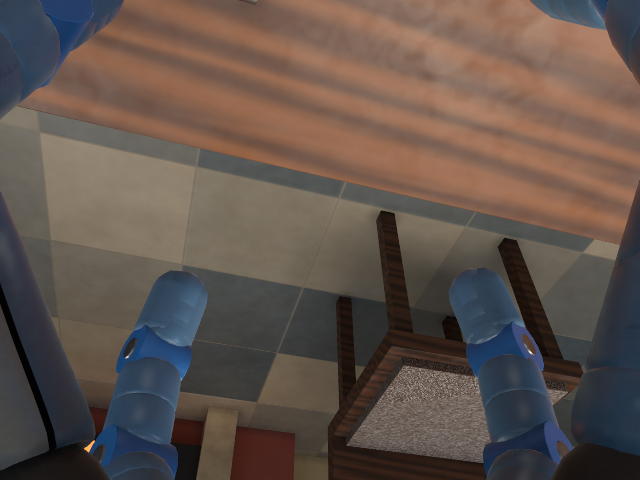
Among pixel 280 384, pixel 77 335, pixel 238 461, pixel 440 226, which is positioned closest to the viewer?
pixel 440 226

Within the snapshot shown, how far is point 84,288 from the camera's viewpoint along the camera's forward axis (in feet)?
5.992

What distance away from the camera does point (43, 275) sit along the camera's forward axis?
1.779 m

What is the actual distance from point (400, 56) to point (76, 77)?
26.4 centimetres

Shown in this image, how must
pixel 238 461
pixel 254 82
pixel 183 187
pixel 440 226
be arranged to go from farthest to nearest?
pixel 238 461
pixel 440 226
pixel 183 187
pixel 254 82

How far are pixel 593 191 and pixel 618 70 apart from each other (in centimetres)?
12.8

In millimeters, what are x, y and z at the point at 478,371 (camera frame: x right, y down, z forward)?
(47, 39, 153)

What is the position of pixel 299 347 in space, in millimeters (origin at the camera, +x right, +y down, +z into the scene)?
(-82, 432, 2078)

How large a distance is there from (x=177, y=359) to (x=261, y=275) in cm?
163.6

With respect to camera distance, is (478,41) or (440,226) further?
(440,226)

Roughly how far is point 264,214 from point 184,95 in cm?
115.4

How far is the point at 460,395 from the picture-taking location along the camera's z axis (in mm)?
1295

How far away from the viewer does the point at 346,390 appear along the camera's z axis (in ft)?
5.205

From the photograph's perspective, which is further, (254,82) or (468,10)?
(254,82)

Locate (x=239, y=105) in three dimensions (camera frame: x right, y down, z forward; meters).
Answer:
(-0.069, -0.115, 0.442)

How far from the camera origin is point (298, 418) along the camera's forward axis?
2489 millimetres

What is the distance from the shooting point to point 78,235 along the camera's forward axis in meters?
1.648

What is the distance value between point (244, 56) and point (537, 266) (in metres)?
1.574

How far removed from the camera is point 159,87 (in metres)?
0.430

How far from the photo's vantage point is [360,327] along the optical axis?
1.986 metres

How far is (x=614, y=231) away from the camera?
0.544 meters

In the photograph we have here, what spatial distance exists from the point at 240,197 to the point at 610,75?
121.4 centimetres

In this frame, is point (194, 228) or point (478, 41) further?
point (194, 228)
